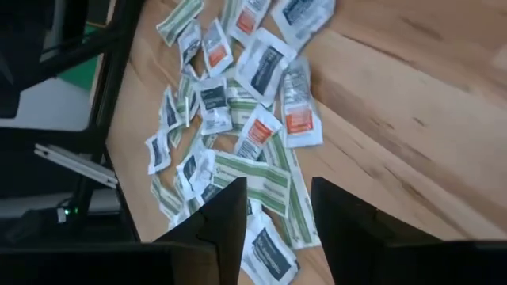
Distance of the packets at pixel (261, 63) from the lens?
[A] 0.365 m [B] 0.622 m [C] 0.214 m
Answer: [C]
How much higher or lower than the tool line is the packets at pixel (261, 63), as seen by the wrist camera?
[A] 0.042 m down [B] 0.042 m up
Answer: [B]
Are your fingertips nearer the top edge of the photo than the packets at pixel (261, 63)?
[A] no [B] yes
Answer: [A]
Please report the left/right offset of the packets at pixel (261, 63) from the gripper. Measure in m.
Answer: 0.007 m to the left
